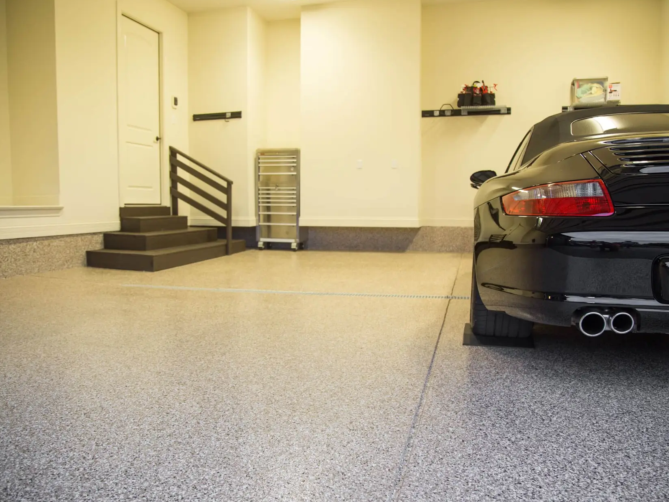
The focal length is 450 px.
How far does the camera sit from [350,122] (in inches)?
250

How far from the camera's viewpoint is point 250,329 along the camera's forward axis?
2.33 meters

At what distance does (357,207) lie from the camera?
6.42m

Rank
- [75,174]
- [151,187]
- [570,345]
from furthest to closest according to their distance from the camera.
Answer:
1. [151,187]
2. [75,174]
3. [570,345]

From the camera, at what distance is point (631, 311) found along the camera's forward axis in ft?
4.29

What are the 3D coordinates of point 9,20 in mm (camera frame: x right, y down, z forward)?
(-3349, -2382, 4687)

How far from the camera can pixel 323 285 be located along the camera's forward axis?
12.2 feet

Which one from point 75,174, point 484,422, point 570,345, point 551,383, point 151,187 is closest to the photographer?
point 484,422

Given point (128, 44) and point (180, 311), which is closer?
point (180, 311)

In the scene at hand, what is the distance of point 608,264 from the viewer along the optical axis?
1306 mm

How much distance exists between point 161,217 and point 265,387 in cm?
436

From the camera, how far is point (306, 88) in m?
6.45

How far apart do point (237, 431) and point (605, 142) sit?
4.56ft

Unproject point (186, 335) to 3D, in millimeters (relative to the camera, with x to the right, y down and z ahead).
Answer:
(-727, 413, 2237)

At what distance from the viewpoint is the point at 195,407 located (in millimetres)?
1379

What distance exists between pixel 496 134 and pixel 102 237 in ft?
17.3

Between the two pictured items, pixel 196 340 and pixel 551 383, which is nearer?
pixel 551 383

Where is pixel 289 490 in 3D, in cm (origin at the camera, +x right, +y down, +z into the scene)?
(-9, 50, 95)

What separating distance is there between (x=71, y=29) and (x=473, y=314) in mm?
4963

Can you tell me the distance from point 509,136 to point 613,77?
1.49 meters

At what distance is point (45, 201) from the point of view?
4.64 meters

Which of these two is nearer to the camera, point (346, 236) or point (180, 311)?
point (180, 311)

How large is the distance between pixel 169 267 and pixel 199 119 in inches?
116
